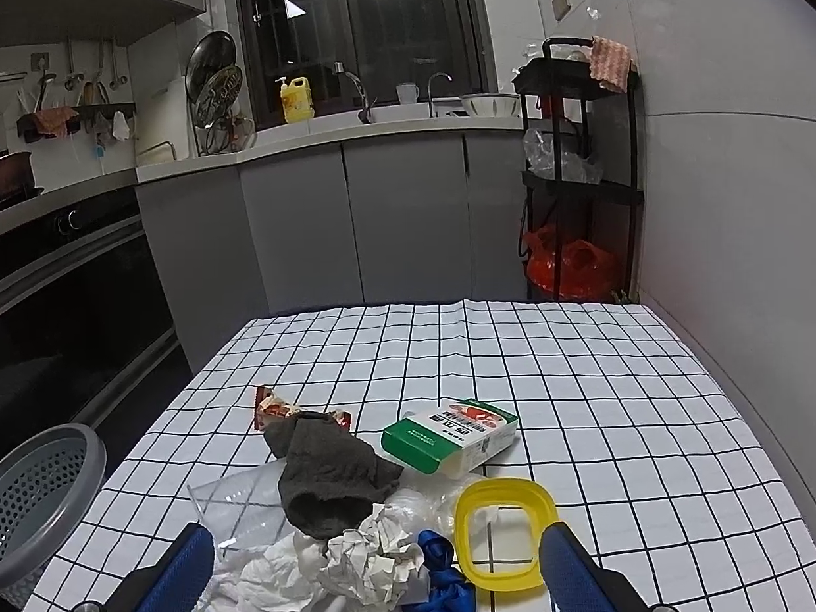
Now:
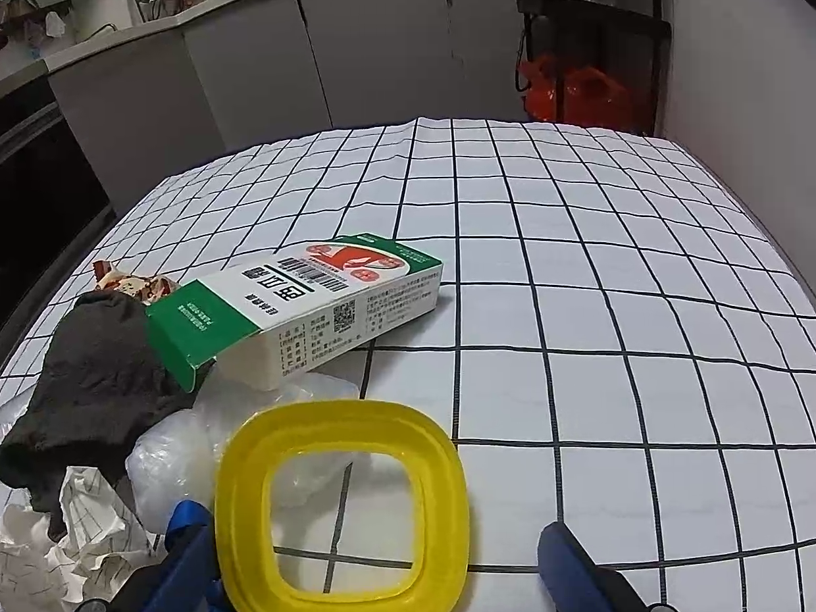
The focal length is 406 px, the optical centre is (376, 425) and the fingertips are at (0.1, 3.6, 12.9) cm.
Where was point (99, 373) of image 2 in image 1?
[331, 464]
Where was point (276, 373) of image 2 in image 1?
[461, 471]
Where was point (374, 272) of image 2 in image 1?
[492, 422]
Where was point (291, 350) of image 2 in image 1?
[467, 460]
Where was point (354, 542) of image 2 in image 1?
[499, 554]
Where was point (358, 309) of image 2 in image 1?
[490, 442]
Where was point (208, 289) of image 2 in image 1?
[419, 424]
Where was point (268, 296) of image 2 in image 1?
[453, 431]
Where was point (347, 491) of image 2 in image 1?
[490, 533]
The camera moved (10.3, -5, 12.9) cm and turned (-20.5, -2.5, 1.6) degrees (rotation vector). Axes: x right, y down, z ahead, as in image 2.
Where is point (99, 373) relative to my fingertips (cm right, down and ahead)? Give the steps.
In image 1: (331, 464)
Lens distortion: too large to triangulate
Estimated depth ≈ 14.6 cm
Right of the camera ≈ -12.2 cm
Down from the camera ≈ -2.3 cm
From the fingertips = (right, down, depth) - fingertips = (-12.2, -2.3, 14.6) - (0.1, 3.6, 12.9) = (-12.3, -5.9, 1.7) cm
Between the fingers? no
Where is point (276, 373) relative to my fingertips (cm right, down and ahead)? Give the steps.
In image 1: (461, 471)
Lens distortion: small
Without the rotation = (461, 471) rotated by (20.5, 2.5, -1.6) degrees = (481, 320)
Disparity in x = 481 - 276 = 205 px
Pixels from centre = 481 - 376 = 105 px
Depth = (focal length * move right - pixels from centre * move ahead) / disparity = (406 * 10.3 - 105 * 12.9) / 205 = (4181.8 - 1354.5) / 205 = 2827.3 / 205 = 13.8 cm
Right of the camera = (x - centre x) * depth / focal length = (276 - 376) * 13.8 / 406 = -3.4 cm
Down from the camera = (y - centre y) * depth / focal length = (373 - 425) * 13.8 / 406 = -1.8 cm
From the fingertips = (right, down, depth) - fingertips = (-3.4, -1.8, 13.8) - (0.1, 3.6, 12.9) = (-3.5, -5.4, 0.9) cm
Between the fingers? no
